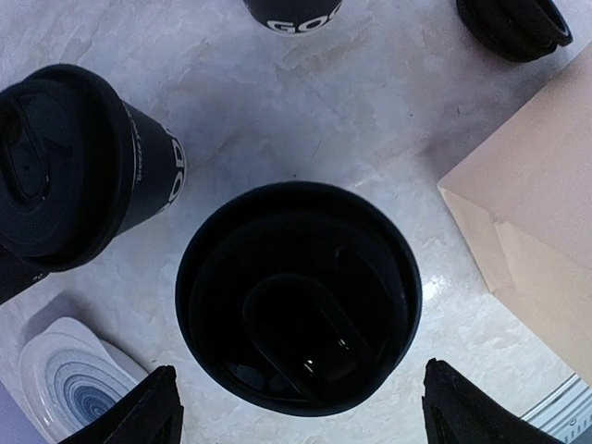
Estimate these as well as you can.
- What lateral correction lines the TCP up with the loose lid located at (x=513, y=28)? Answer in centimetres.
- Right by 14.2cm
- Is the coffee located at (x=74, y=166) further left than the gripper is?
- Yes
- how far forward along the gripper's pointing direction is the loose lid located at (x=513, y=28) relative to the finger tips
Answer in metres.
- 0.132m
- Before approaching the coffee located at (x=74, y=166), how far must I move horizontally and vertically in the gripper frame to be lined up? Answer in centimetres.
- Left by 7.9cm and up by 6.3cm
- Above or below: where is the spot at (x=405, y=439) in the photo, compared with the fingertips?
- Below
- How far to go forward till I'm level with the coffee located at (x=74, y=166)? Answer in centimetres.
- 3.2cm
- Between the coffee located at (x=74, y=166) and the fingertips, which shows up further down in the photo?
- The fingertips
